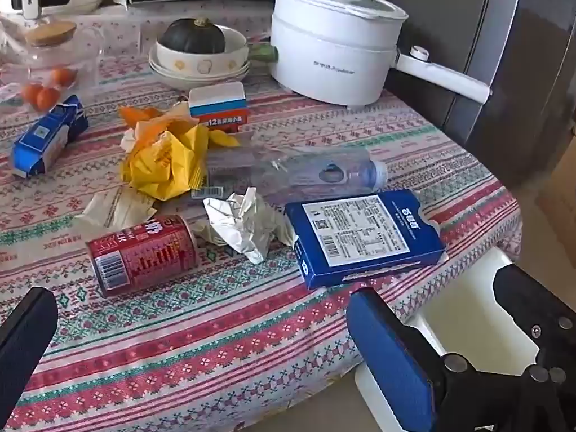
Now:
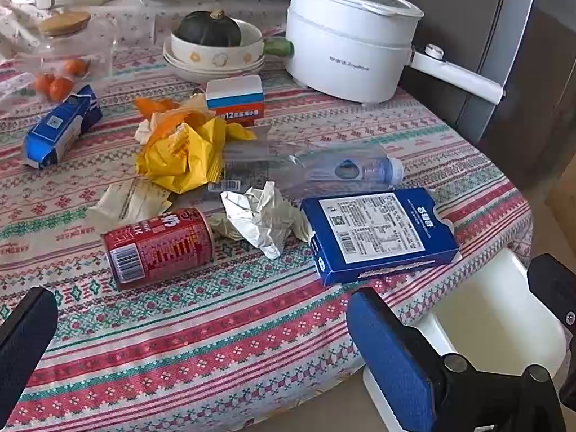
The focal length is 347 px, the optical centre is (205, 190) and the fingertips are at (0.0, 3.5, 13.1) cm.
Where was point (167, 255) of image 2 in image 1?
[151, 262]
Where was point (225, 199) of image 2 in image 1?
[208, 206]
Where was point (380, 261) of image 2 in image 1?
[364, 263]
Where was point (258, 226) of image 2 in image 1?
[240, 232]
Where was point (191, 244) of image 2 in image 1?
[174, 251]
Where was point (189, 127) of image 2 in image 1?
[172, 135]
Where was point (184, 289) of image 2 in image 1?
[168, 295]
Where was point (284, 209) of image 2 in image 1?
[266, 214]
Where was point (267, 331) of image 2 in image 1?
[252, 335]
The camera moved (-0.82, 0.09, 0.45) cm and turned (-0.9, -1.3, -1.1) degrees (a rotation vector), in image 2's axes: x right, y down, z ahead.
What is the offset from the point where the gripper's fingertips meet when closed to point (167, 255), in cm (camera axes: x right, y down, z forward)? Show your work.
In image 1: (151, 262)
Lens distortion: small
With the camera's turn undone = (151, 262) rotated by (0.9, 1.3, 1.1) degrees = (158, 255)
Disparity in x = 158 - 167 = -9 px, too small to triangulate
Estimated depth ≈ 26.2 cm
Right of the camera = (x - centre x) * depth / focal length = (167 - 205) * 26.2 / 347 = -2.9 cm
Down from the camera = (y - centre y) * depth / focal length = (255 - 190) * 26.2 / 347 = 4.9 cm
Offset = (right, down, depth) - fingertips = (-2.9, 4.9, 26.2) - (0.0, 3.5, 13.1) = (-2.9, 1.4, 13.1) cm
If I closed now, would that point be between the fingertips? no
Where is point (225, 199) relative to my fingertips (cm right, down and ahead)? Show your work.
In image 1: (208, 206)
Lens distortion: too large to triangulate
Estimated depth ≈ 25.9 cm
Right of the camera = (x - centre x) * depth / focal length = (225 - 205) * 25.9 / 347 = 1.5 cm
Down from the camera = (y - centre y) * depth / focal length = (199 - 190) * 25.9 / 347 = 0.7 cm
Offset = (right, down, depth) - fingertips = (1.5, 0.7, 25.9) - (0.0, 3.5, 13.1) = (1.5, -2.8, 12.8) cm
If I closed now, would that point be between the fingertips? no
